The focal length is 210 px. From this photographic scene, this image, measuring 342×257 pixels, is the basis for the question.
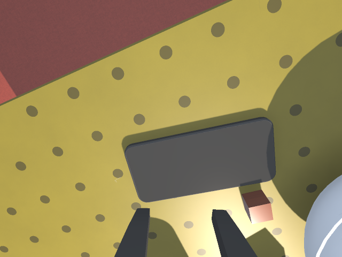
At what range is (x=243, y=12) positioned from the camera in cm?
19.3

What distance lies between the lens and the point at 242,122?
222mm

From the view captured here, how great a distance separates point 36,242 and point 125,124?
0.721ft

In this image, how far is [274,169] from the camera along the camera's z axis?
240 mm

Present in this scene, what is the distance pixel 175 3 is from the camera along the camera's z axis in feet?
2.731

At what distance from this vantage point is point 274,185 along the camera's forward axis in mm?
257

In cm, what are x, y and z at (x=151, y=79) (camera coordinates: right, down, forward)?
(-2.0, -4.9, 21.1)

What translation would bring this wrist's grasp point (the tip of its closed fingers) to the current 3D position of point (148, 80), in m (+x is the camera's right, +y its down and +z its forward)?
(-0.028, -0.093, 0.098)

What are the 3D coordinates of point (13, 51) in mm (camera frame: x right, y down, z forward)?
(-678, -330, 878)

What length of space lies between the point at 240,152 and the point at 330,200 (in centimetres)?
8.8

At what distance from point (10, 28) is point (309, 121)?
1.100m

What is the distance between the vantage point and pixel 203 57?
0.673 ft

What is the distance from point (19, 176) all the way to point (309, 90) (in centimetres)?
33.7

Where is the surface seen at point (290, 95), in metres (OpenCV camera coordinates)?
(0.120, -0.033, 0.220)

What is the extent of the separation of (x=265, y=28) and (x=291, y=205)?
8.18 inches

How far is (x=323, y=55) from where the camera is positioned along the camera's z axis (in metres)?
0.207

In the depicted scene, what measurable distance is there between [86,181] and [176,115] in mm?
136

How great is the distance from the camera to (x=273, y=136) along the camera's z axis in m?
0.227

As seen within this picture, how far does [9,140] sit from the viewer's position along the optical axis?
0.231m
